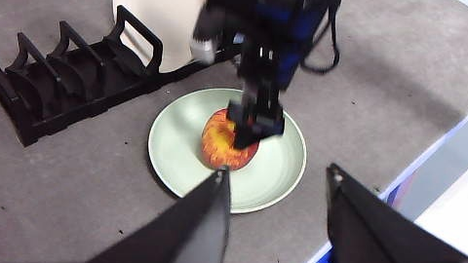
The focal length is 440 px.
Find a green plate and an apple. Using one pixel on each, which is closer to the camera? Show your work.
Green plate: pixel (273, 172), depth ≈ 56.4 cm
Apple: pixel (218, 132), depth ≈ 51.2 cm
Compare the depths: 51.2 < 56.4
Closer: apple
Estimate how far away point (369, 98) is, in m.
0.717
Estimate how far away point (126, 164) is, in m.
0.538
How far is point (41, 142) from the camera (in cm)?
53.5
